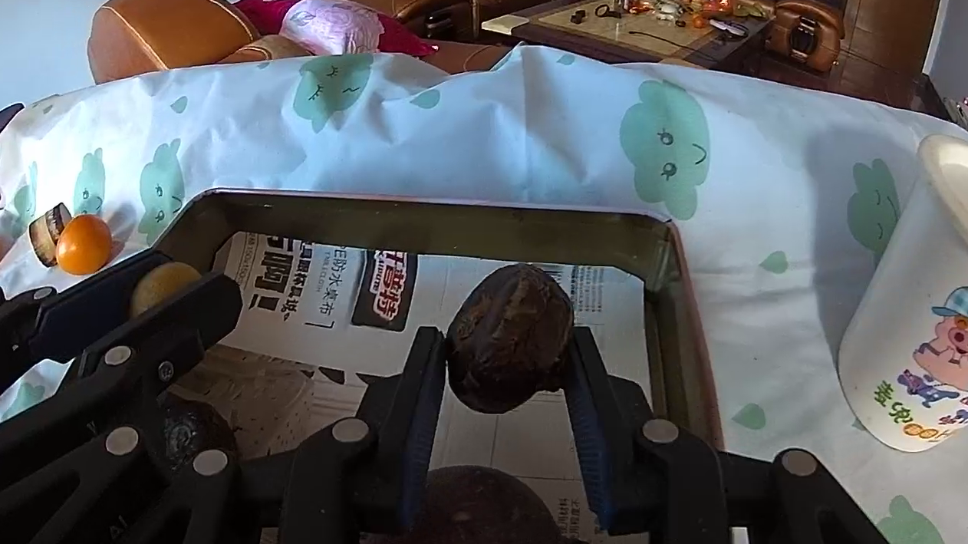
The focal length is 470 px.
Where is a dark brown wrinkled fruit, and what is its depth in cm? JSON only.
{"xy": [508, 350], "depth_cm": 9.8}
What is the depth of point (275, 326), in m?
0.178
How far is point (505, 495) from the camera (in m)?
0.090
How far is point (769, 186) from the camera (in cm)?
19.5
